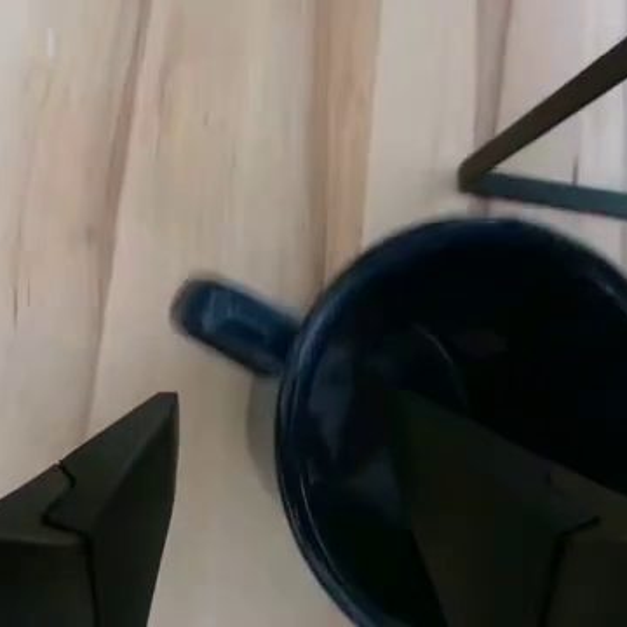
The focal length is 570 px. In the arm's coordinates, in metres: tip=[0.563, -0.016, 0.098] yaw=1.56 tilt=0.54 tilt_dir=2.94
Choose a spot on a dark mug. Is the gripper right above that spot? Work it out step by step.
Dark mug: at (481, 312)
Going straight down, the gripper lands at: (285, 412)
Offset right in the image ≈ 0.071 m
Offset up in the image ≈ 0.031 m
Image right, in the arm's axes = (cos(yaw), sin(yaw)) = (cos(1.56), sin(1.56)) = (0.011, 1.000)
Image up, in the arm's axes = (-sin(yaw), cos(yaw)) = (-1.000, 0.011)
Move = offset right × image right + offset up × image up = 0.071 × (0.011, 1.000) + 0.031 × (-1.000, 0.011) = (-0.030, 0.071) m
New position = tip + move = (0.563, -0.016) + (-0.030, 0.071) = (0.533, 0.055) m
Length of the move = √((-0.030)² + 0.071²) = 0.077 m
Lined up (within 0.02 m)? 0.077 ≥ 0.02, so no
